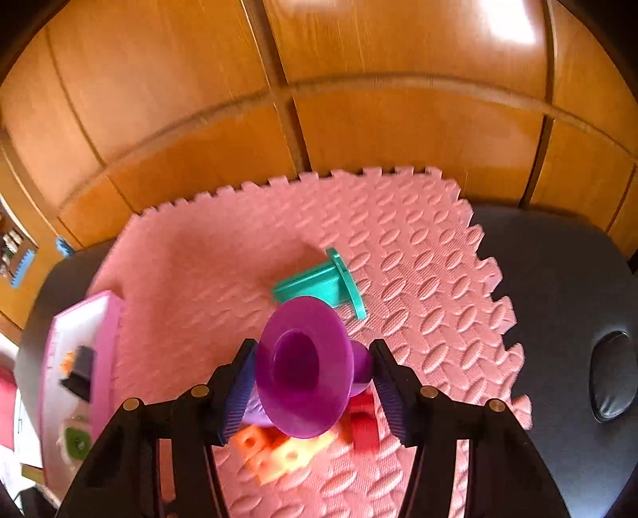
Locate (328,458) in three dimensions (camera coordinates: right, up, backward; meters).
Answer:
(0.010, -0.122, -0.132)

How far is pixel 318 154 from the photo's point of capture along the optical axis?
31.1 cm

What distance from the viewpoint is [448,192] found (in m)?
0.26

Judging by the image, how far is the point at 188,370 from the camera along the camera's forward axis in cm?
18.8

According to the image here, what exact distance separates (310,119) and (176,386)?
33.7 cm

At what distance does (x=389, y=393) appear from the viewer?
0.08 metres

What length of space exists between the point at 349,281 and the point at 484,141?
0.30 m

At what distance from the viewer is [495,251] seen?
21.4cm

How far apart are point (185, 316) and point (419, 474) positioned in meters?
0.24

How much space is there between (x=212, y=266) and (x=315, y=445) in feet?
0.69

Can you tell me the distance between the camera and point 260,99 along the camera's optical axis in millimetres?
247

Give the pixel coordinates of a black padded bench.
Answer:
(558, 279)

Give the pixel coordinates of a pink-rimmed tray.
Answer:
(105, 339)

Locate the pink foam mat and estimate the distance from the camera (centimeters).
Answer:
(418,255), 21.7 centimeters

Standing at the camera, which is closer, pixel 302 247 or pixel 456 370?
pixel 456 370

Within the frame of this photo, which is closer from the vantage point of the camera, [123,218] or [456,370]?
[456,370]

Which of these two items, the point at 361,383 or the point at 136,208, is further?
the point at 136,208

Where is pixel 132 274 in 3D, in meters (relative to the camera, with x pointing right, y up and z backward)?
(-0.264, 0.005, -0.284)

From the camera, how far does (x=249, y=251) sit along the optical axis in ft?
0.85

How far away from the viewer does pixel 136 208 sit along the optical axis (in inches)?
15.84
